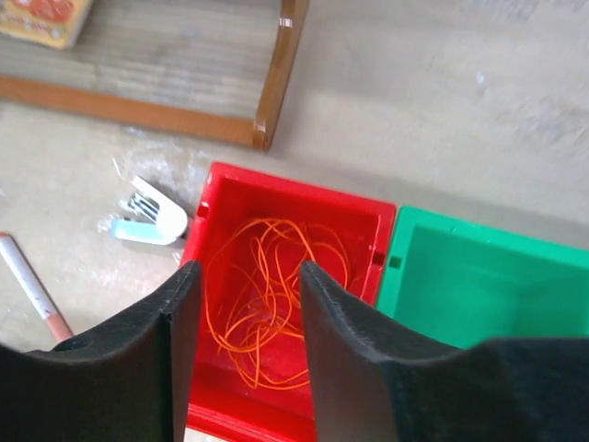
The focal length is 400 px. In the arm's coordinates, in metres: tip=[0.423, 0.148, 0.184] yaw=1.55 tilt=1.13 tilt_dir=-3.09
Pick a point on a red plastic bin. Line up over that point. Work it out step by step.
Red plastic bin: at (239, 413)
Where the gripper would land: (282, 295)
Error right in the picture: about -0.028 m
Error up in the picture: about -0.082 m
Picture right, in the arm's axes = (cos(yaw), sin(yaw)) = (cos(1.55), sin(1.55)) = (0.021, 1.000)
Picture up, in the arm's axes = (-sin(yaw), cos(yaw)) = (-1.000, 0.021)
Move = error right * picture right + error up * picture up = -0.028 * (0.021, 1.000) + (-0.082) * (-1.000, 0.021) = (0.081, -0.030) m
New position = tip + move = (0.423, 0.148) + (0.081, -0.030) = (0.504, 0.118) m
Length of the move = sqrt(0.081^2 + (-0.030)^2) = 0.086 m
Lined up before the move (within 0.02 m)? 0.086 >= 0.02, so no
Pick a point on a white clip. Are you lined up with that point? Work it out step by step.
White clip: at (158, 232)
Where the gripper would land: (282, 295)
Error right in the picture: about -0.095 m
Error up in the picture: about 0.047 m
Picture right, in the arm's axes = (cos(yaw), sin(yaw)) = (cos(1.55), sin(1.55)) = (0.021, 1.000)
Picture up, in the arm's axes = (-sin(yaw), cos(yaw)) = (-1.000, 0.021)
Move = error right * picture right + error up * picture up = -0.095 * (0.021, 1.000) + 0.047 * (-1.000, 0.021) = (-0.049, -0.094) m
New position = tip + move = (0.423, 0.148) + (-0.049, -0.094) = (0.374, 0.054) m
Length of the move = sqrt((-0.049)^2 + (-0.094)^2) = 0.106 m
Lined up (within 0.02 m)? 0.106 >= 0.02, so no
